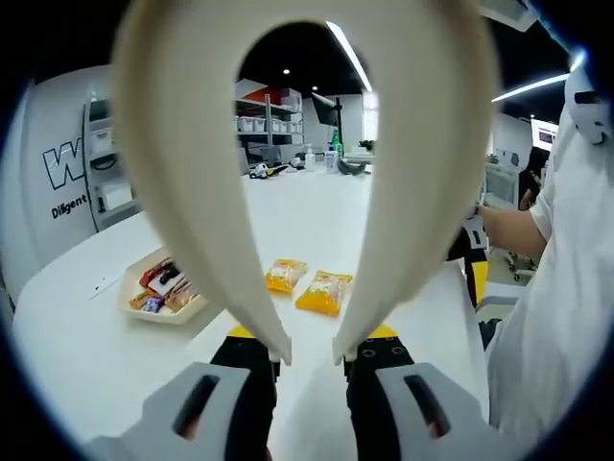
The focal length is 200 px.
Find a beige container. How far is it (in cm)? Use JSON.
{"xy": [177, 319], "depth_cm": 17.0}
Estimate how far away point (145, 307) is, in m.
0.181
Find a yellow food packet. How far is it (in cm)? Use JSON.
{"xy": [284, 274], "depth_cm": 25.7}
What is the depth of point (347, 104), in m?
4.250
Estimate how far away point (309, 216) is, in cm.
51.0
